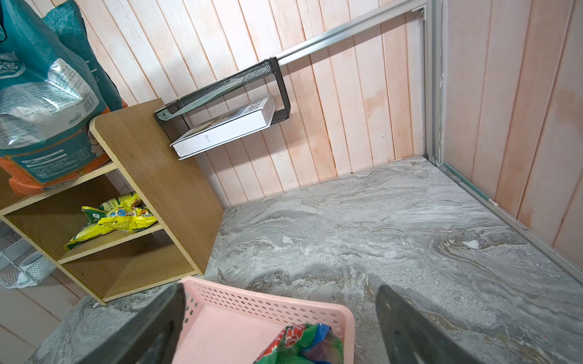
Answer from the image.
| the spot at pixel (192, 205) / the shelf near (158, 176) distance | 13cm |
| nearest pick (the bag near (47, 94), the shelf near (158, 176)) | the bag |
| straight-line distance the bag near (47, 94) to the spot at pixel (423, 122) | 83cm |
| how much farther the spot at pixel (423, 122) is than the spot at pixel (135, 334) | 53cm |
